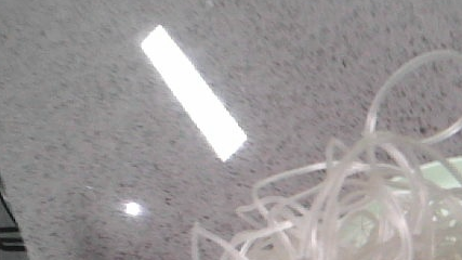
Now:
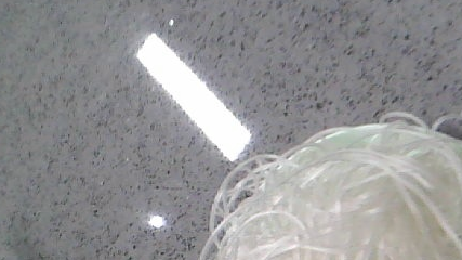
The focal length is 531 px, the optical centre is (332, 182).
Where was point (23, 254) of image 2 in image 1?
[80, 230]
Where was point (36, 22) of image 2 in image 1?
[116, 1]
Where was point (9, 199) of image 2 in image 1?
[68, 174]
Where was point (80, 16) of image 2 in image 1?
[167, 3]
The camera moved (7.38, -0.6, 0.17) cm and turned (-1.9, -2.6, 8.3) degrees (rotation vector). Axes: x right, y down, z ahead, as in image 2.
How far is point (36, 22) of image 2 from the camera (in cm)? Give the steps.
In image 1: (116, 1)
Lens distortion: small
Without the rotation = (116, 1) rotated by (1.9, 2.6, -8.3) degrees = (117, 16)
Shift in x = 117 - 36 = 81 px
Pixels from centre = 117 - 332 = -215 px
Depth = (focal length · move right - pixels from centre · move ahead) / shift = (531 · 7.38 - (-215) · 0.17) / 81 = (3918.78 - (-36.55)) / 81 = 3955.33 / 81 = 48.8 cm
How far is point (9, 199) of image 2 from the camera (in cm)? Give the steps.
In image 1: (68, 174)
Lens distortion: small
Without the rotation = (68, 174) rotated by (1.9, 2.6, -8.3) degrees = (98, 192)
Shift in x = 98 - 9 = 89 px
Pixels from centre = 98 - 332 = -234 px
Depth = (focal length · move right - pixels from centre · move ahead) / shift = (531 · 7.38 - (-234) · 0.17) / 89 = (3918.78 - (-39.78)) / 89 = 3958.56 / 89 = 44.5 cm
